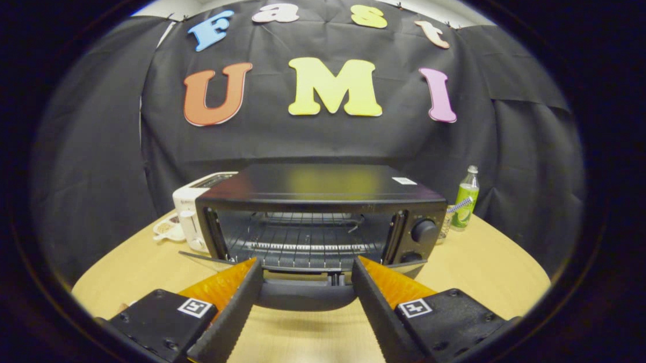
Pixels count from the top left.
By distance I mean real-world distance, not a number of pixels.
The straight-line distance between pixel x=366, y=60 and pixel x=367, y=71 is 6.9 cm.
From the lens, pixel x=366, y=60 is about 62.5 cm away.
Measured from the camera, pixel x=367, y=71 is 63.0 cm away.
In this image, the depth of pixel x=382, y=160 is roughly 65.6 cm.
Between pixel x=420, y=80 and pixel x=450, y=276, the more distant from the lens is pixel x=420, y=80.
